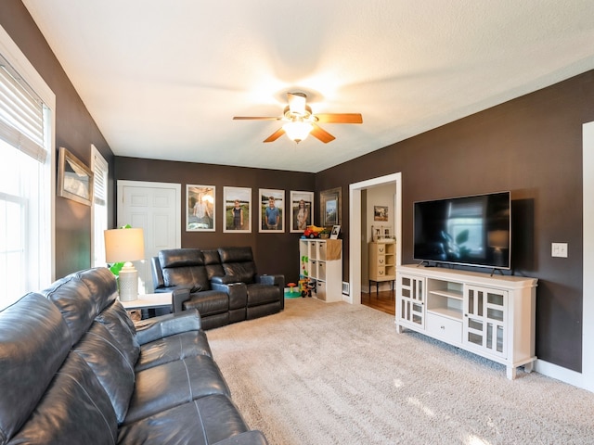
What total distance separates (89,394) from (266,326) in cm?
283

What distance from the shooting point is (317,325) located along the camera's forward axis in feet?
12.8

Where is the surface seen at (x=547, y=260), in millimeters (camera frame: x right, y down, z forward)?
(2185, 337, 2602)

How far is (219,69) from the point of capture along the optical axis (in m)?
2.25

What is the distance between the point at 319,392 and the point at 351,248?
316 cm

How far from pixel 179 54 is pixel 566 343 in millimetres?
3763

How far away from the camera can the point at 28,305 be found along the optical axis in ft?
3.72

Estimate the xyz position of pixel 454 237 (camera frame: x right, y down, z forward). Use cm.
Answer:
(168, 16, 317)

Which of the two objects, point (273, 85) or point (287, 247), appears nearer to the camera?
point (273, 85)

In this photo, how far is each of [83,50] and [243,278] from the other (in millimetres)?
3550

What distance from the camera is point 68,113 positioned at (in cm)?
236

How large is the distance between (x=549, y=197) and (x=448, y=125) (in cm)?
133

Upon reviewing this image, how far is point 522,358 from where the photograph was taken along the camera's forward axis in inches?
100

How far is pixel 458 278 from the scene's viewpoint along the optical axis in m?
2.92

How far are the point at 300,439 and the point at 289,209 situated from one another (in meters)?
4.63

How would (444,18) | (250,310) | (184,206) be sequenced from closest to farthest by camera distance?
(444,18) < (250,310) < (184,206)

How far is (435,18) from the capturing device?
1720 millimetres

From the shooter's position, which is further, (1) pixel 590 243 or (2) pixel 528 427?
(1) pixel 590 243

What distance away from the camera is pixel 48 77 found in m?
1.94

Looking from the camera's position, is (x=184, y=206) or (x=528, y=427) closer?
(x=528, y=427)

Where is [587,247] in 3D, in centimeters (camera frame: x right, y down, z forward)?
(229, 20, 234)

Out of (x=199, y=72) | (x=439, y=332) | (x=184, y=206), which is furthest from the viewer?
(x=184, y=206)

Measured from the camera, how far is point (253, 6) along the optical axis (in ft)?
5.31
